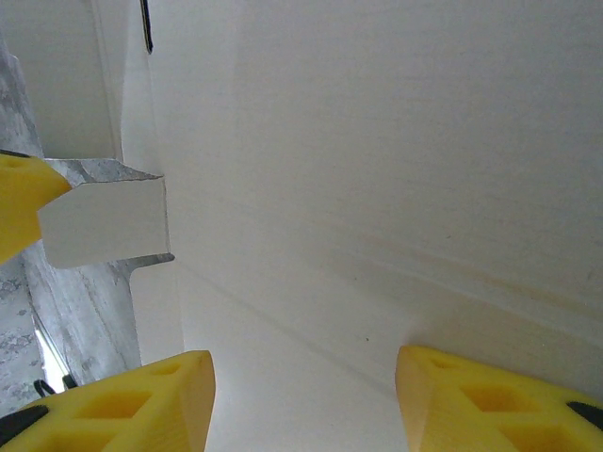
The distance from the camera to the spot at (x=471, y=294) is 80 mm.
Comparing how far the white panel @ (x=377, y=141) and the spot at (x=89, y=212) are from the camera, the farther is the spot at (x=89, y=212).
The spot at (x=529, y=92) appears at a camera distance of 64 mm.
